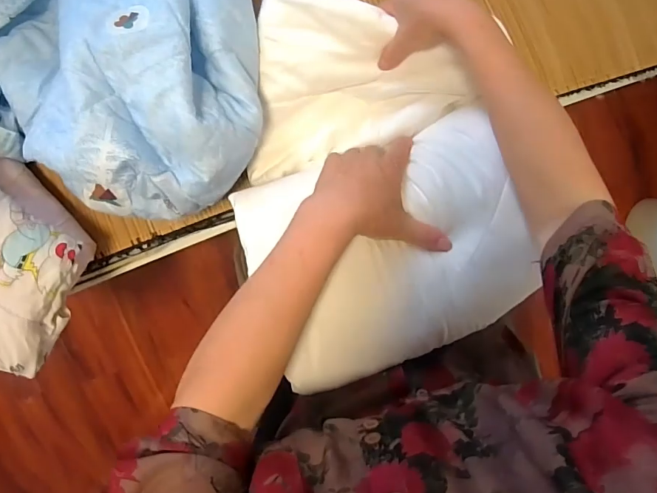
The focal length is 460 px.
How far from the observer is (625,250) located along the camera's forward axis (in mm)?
275

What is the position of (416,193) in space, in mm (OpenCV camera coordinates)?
(85, -50, 431)

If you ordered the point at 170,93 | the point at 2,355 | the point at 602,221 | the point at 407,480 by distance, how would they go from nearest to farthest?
the point at 407,480, the point at 602,221, the point at 170,93, the point at 2,355

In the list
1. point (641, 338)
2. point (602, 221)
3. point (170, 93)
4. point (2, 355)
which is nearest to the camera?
point (641, 338)

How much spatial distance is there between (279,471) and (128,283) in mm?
868

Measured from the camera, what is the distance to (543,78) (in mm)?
556

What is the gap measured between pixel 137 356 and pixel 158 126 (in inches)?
32.42

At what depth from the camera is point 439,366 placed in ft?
1.572

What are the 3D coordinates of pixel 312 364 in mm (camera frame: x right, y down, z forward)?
(-14, 114, 430)

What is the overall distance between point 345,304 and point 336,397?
4.34 inches

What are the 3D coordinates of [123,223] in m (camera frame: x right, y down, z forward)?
(-0.286, -0.033, 0.593)

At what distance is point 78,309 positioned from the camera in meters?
1.065

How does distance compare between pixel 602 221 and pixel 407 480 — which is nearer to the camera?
pixel 407 480

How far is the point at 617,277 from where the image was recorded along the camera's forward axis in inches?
10.26

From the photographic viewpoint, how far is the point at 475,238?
0.421 m

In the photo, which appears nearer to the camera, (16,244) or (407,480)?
(407,480)

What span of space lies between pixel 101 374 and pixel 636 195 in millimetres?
1517

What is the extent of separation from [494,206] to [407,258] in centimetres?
9.9

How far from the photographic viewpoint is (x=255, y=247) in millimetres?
444

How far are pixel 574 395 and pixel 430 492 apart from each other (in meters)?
0.107

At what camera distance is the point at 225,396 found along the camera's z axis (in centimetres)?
31.5

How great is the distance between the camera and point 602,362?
242 millimetres
